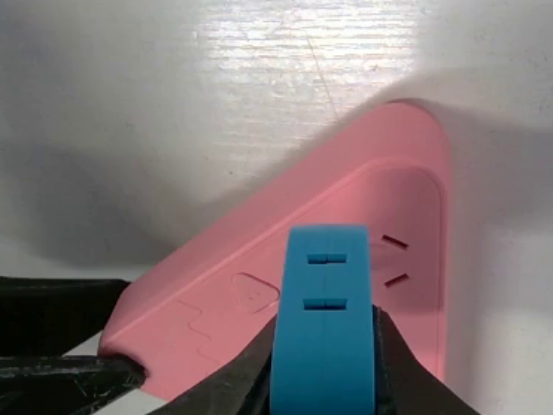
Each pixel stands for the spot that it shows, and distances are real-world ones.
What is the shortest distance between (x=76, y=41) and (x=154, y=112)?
0.103 feet

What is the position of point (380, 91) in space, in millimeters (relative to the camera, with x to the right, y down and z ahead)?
(30, -32, 165)

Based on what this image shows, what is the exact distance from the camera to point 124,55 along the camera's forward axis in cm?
19.3

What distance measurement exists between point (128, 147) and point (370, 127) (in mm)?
98

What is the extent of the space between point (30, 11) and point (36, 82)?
0.026 metres

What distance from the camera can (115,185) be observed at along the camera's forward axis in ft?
0.752

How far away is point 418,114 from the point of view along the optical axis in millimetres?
158

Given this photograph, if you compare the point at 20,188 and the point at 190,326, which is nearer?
the point at 190,326

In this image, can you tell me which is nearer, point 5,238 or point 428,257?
point 428,257

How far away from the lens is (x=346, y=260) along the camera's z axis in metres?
0.111

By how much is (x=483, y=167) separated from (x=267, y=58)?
70 millimetres

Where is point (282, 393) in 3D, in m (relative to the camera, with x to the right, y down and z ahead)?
(0.001, 0.029, 0.089)

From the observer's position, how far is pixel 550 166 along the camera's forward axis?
157 mm

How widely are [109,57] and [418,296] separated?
122mm

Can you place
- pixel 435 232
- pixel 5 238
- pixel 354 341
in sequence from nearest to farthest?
pixel 354 341
pixel 435 232
pixel 5 238

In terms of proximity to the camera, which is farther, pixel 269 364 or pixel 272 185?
pixel 272 185

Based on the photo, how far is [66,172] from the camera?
0.236 m

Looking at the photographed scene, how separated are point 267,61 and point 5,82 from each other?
102 mm

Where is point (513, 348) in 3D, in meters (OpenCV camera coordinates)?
(0.085, 0.051, 0.200)

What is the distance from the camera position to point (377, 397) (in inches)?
3.48

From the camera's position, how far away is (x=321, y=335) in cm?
9.5

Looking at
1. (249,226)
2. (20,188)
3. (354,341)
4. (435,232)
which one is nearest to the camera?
(354,341)

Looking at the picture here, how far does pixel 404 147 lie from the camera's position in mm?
141
